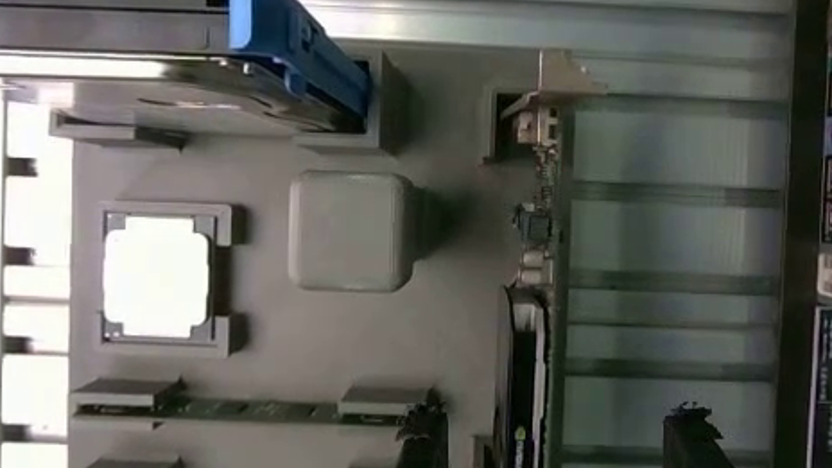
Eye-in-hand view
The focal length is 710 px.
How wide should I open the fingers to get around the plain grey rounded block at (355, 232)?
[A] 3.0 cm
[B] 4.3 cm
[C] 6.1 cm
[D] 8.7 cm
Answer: [A]
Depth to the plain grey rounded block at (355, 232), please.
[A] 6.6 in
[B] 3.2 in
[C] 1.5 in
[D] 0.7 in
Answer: [A]
